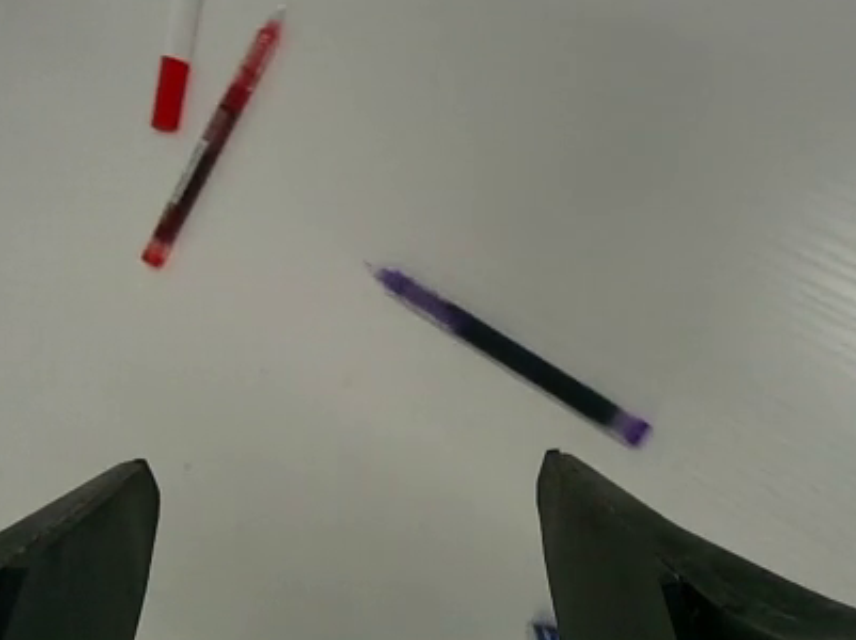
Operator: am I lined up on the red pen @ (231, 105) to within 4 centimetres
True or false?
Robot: False.
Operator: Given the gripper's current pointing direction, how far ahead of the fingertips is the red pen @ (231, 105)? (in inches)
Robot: 9.2 inches.
